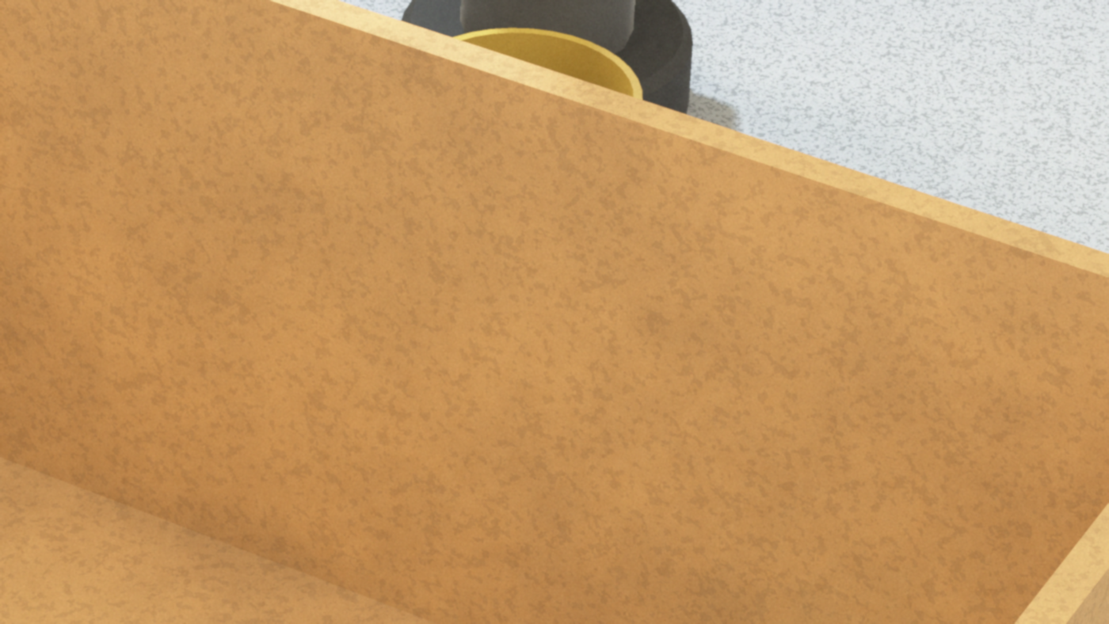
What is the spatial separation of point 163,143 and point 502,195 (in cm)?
12.5

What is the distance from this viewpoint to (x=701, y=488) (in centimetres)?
150.8

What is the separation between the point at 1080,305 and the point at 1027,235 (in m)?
0.026

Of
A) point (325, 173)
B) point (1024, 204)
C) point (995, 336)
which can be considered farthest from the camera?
point (1024, 204)

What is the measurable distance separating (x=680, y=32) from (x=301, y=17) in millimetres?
373

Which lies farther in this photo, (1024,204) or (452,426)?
(1024,204)

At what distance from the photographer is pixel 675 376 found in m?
1.490

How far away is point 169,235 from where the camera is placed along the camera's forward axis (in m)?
1.567

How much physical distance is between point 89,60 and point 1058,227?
0.428 meters

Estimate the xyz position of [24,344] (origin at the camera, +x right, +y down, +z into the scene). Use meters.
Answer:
(-0.177, 0.011, 1.626)

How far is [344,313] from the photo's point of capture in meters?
1.546

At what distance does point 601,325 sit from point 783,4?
461mm

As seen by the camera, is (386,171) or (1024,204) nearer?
(386,171)

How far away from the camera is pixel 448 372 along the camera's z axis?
5.040 feet

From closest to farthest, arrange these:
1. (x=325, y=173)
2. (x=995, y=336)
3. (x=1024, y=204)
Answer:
(x=995, y=336)
(x=325, y=173)
(x=1024, y=204)

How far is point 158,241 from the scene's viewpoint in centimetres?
157.1

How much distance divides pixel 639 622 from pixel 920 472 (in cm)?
13.1

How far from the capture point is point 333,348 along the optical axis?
1.556 m

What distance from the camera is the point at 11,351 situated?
5.351ft

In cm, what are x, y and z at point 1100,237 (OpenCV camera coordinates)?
(20.3, -2.7, 180.4)

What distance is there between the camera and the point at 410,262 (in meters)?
1.521

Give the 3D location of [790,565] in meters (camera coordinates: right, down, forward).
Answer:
(0.073, 0.079, 1.505)
